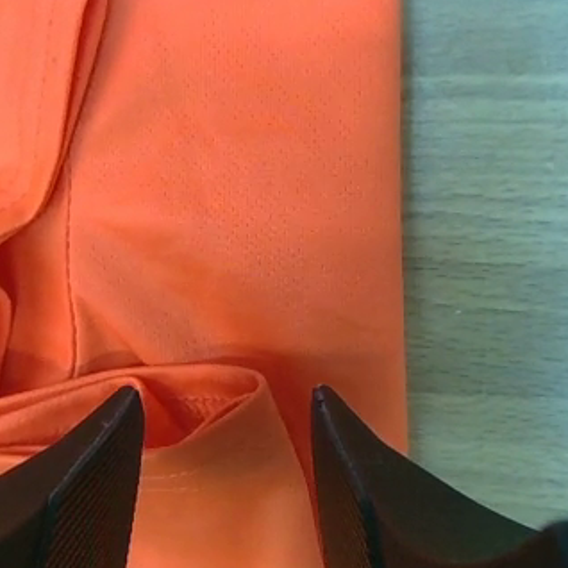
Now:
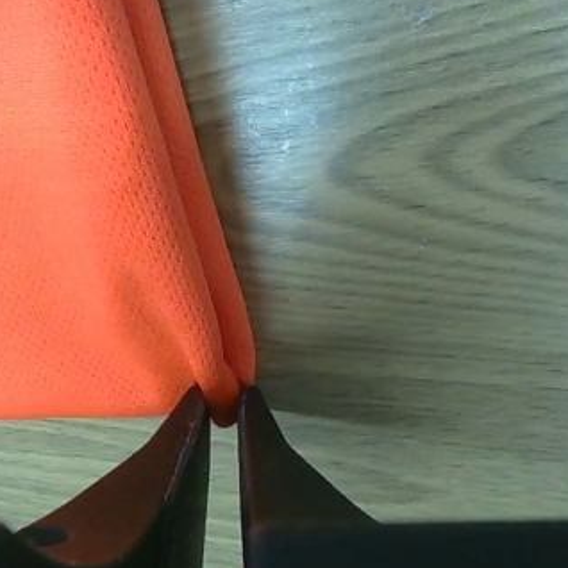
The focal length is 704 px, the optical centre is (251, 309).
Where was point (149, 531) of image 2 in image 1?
on the gripper
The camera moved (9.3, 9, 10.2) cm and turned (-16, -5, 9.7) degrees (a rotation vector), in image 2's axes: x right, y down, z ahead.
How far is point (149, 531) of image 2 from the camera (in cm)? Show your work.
Match in image 1: it moves with the camera, so can't triangulate
Estimated depth ≈ 7.6 cm
